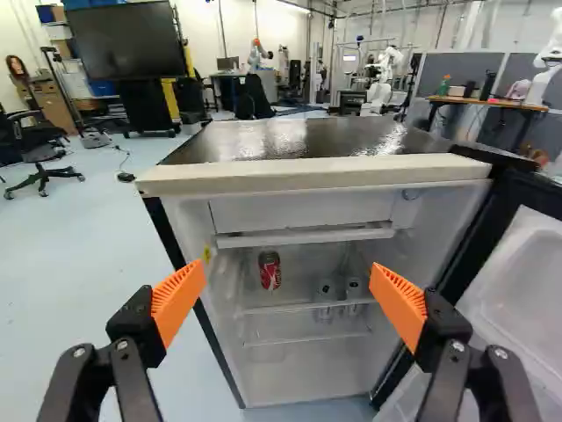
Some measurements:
From this vantage point, how far off is the spot at pixel <195, 39>? Spell it out. Answer: Five hundred fifteen centimetres
Does the spot at pixel <107, 76> or the spot at pixel <437, 317> sit farther from the camera? Answer: The spot at pixel <107, 76>
Is it the case that the spot at pixel <82, 29> is closer to the camera than the spot at pixel <206, 26>? Answer: Yes
i need the depth for the spot at pixel <335, 201>
Spell it out. Answer: Thirty-seven centimetres
Tell me the distance between the spot at pixel <414, 132> and the spot at pixel <82, 29>. Spell it out. Answer: Four hundred forty-four centimetres
How far is the spot at pixel <414, 132> from me, looking through this camera? Spell it out. Answer: Forty centimetres
how far the spot at pixel <107, 76> from the spot at pixel <437, 317>
Spell it out. Answer: Four hundred forty-six centimetres
